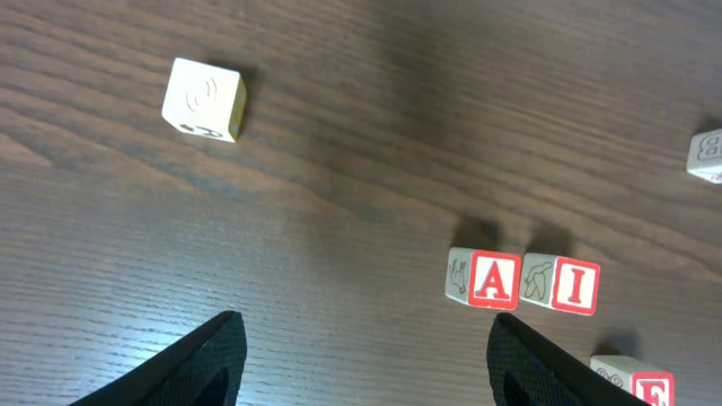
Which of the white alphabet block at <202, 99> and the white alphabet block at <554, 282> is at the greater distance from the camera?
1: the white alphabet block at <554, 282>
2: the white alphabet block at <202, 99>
1
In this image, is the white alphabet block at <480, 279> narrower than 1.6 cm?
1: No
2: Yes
1
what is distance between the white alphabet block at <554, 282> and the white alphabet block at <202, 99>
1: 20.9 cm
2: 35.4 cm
1
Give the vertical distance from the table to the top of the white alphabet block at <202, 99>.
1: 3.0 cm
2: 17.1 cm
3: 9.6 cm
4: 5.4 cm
1
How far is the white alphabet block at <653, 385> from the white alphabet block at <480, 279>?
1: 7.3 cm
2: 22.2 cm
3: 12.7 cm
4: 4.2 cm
3
